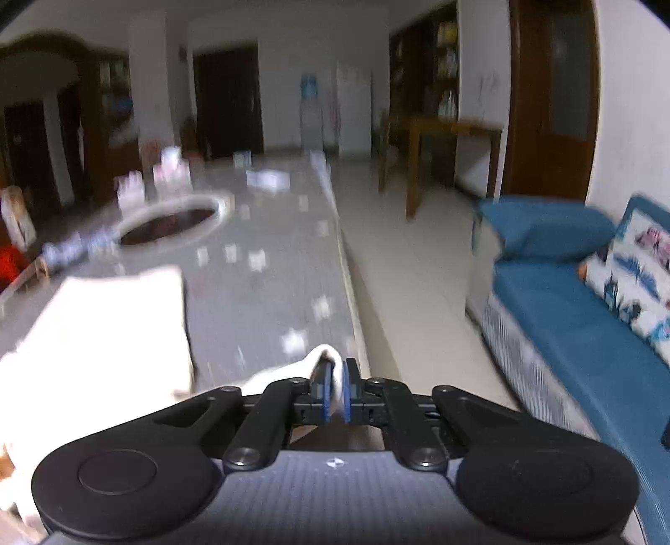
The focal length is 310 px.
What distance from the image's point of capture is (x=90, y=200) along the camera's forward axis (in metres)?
3.16

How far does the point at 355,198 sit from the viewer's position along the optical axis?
2740 mm

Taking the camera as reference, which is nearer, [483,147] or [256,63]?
[483,147]

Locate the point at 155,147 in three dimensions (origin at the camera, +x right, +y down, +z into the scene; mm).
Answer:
(-2468, -1952, 3442)

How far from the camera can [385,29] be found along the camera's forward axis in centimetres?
361.0

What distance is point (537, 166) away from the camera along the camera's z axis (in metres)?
1.85

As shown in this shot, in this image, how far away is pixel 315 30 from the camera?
355.5 centimetres

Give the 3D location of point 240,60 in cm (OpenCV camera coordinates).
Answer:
(-146.0, -354.3, 369.3)

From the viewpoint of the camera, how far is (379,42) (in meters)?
3.74

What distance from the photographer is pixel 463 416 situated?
0.230 ft

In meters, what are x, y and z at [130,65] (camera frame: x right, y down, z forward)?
(-2.806, -3.074, 2.713)

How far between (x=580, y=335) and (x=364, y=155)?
4.33 m

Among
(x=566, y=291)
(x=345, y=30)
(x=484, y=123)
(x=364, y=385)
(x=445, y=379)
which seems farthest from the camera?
(x=345, y=30)

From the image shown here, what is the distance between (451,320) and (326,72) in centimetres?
441.3

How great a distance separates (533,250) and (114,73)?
4.66 meters

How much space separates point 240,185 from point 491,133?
6.775 feet

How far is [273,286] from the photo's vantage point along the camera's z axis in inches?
14.09

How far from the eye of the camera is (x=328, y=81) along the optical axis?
402.9cm

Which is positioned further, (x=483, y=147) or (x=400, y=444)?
(x=483, y=147)

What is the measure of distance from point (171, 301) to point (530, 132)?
2425mm

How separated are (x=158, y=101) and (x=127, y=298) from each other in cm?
435.3

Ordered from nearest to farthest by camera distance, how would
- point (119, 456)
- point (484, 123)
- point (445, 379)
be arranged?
point (119, 456), point (445, 379), point (484, 123)

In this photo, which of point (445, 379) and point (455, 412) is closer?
point (455, 412)
